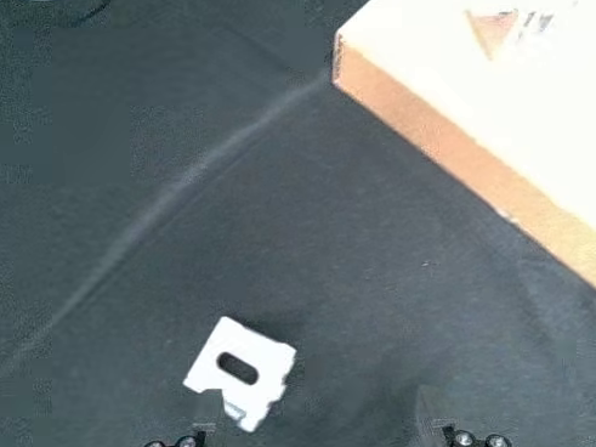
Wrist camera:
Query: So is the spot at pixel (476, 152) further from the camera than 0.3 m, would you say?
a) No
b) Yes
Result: a
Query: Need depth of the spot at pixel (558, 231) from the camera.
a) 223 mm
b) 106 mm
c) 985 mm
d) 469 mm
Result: a
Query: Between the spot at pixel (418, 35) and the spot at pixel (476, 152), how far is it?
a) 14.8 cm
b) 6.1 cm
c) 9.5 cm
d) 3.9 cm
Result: c
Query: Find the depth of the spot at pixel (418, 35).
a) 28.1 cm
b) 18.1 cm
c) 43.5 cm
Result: a
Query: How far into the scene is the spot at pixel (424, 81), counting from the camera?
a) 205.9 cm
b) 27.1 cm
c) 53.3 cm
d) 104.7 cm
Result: b
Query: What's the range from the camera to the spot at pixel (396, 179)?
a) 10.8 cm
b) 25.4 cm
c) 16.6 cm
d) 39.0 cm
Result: b
